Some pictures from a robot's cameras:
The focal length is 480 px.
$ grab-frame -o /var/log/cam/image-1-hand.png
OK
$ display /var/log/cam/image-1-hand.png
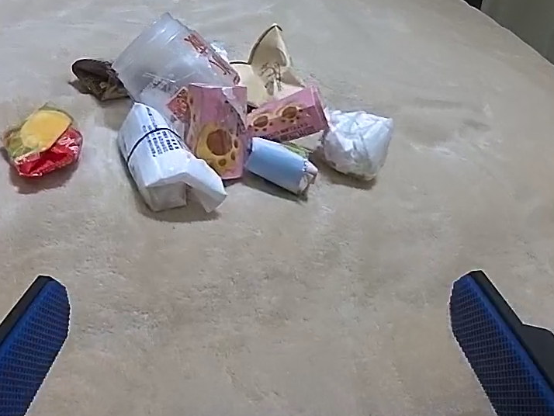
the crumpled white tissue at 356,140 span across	0.05m.
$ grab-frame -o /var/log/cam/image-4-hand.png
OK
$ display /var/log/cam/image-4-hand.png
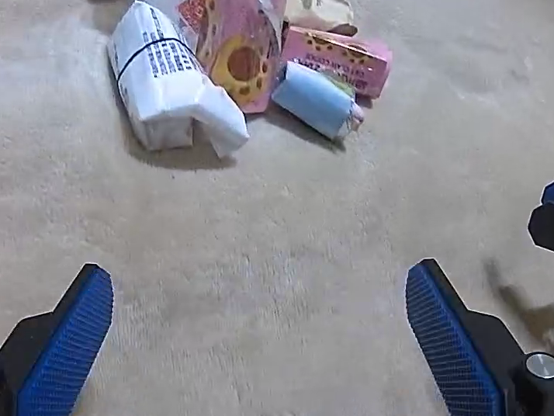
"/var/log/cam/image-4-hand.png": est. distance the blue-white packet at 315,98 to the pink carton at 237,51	0.05m.
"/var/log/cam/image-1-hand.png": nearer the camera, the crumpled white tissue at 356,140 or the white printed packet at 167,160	The white printed packet.
